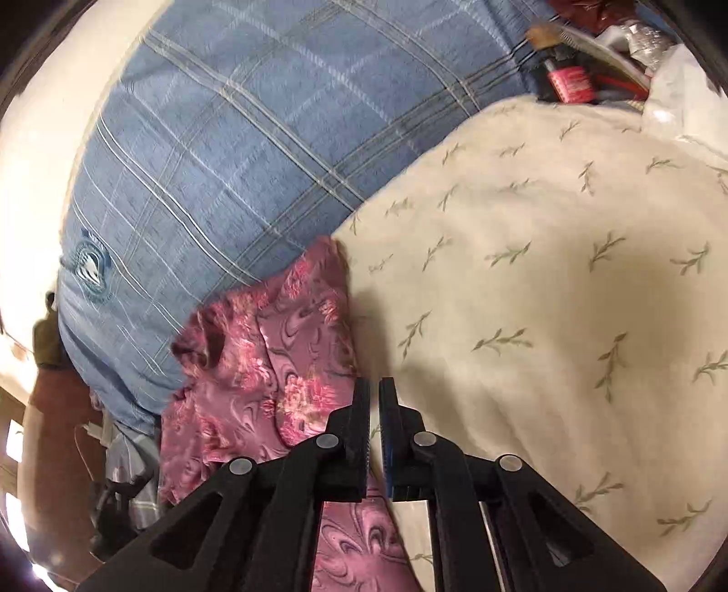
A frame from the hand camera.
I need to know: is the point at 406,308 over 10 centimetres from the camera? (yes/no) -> Yes
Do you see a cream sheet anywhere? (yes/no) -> Yes
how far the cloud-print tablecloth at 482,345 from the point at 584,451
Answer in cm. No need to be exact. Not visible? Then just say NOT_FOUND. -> NOT_FOUND
